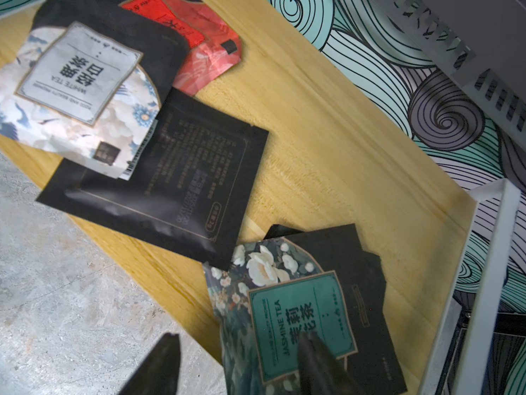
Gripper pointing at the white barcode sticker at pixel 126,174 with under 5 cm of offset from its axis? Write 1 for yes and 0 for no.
0
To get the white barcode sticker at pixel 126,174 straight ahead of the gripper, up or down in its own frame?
up
